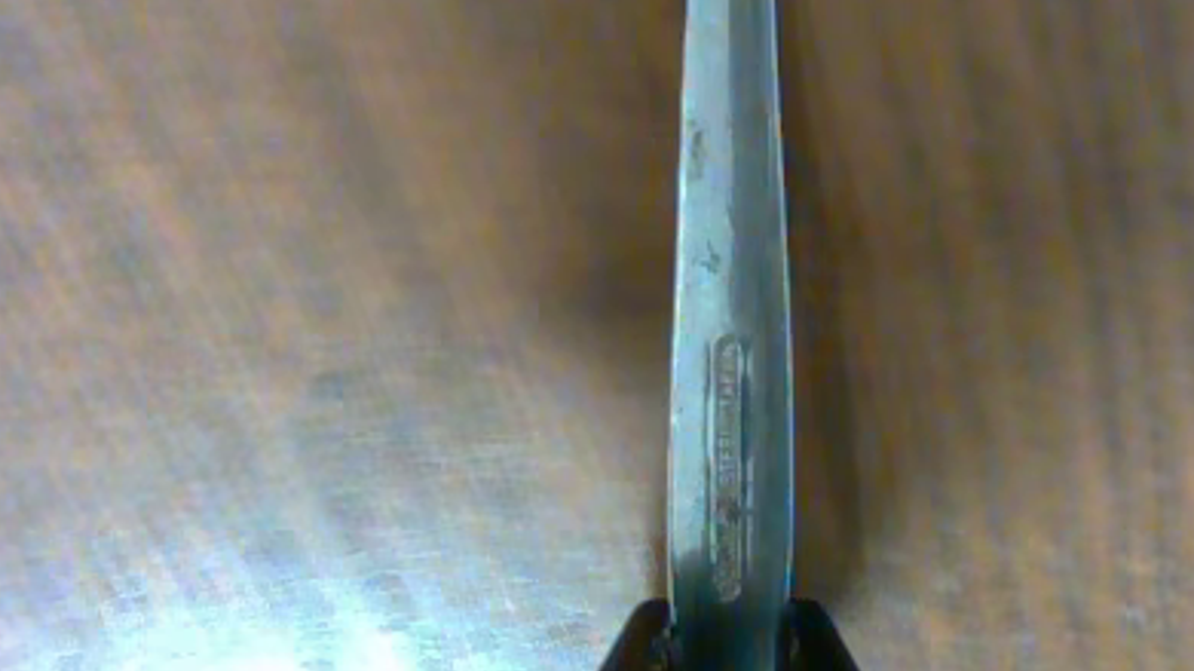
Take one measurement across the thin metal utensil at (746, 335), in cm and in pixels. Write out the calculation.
Physical size ≈ 1.0 cm
Opposite edges: (675, 335), (788, 335)
Size in the image = 788 - 675 = 113 px
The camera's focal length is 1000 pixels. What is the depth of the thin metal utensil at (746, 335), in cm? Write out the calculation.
Distance from the camera = focal length * physical size / size in the image = 1000 * 1.0 / 113 = 8.8 cm
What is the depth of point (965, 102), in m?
0.089
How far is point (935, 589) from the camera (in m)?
0.103
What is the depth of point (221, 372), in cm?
8.7
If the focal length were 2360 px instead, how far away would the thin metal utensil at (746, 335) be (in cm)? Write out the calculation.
Distance from the camera = focal length * physical size / size in the image = 2360 * 1.0 / 113 = 20.9 cm
